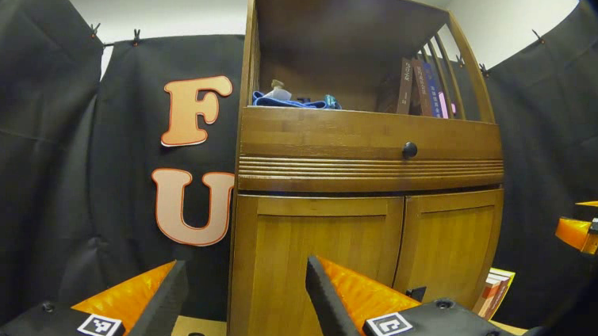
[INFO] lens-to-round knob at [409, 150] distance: 40.3 cm
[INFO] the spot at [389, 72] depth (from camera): 84.6 cm
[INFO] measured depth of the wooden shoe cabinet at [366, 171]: 39.7 cm
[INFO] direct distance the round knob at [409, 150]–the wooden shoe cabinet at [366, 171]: 9.0 cm
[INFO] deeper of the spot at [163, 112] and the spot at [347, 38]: the spot at [163, 112]
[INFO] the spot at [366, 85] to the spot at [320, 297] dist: 91.3 cm
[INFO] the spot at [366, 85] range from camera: 89.1 cm
